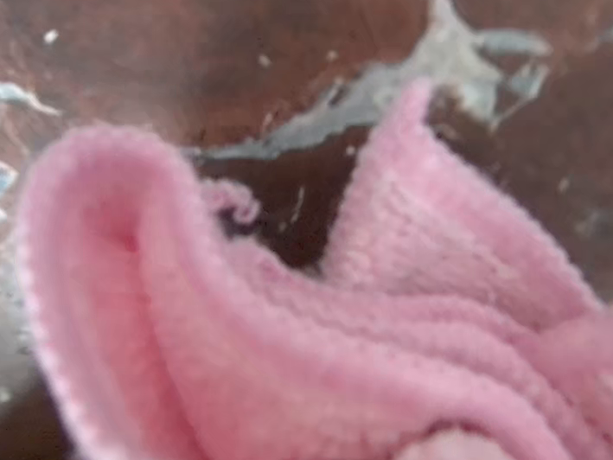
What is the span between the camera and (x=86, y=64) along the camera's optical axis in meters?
0.085

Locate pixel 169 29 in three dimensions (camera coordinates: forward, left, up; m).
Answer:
(0.082, 0.019, 0.026)

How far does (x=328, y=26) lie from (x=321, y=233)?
0.028m

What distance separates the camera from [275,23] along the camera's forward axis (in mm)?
80

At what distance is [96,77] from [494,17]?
0.056m

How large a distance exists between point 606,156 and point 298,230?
0.045m

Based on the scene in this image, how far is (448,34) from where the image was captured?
7.7 centimetres

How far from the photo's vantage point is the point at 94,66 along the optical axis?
8.5cm

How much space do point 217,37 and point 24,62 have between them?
1.14 inches

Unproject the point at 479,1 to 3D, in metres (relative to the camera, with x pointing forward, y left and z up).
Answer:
(0.075, -0.023, 0.028)

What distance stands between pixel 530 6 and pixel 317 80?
3.0 centimetres

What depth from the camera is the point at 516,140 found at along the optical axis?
8.0 cm

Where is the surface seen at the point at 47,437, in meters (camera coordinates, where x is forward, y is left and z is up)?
(0.110, 0.047, -0.035)

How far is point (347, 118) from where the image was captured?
0.271ft

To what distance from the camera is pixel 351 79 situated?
81mm

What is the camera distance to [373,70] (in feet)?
0.262

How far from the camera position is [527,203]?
0.083 m
